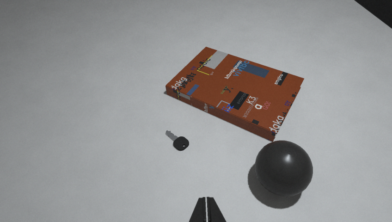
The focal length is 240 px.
What tool-frame translation puts the tip on the book at [237, 91]? 5.8 cm to the right, 6.7 cm up, 25.6 cm forward
How far is it, along the gripper's heading, from the fingertips to the key at [178, 141]? 20.8 cm
Is the gripper lined up with the key at [178, 141] to within 2 cm? no
Should the end effector go left or right so it's aligned with the ball at [284, 168]? right
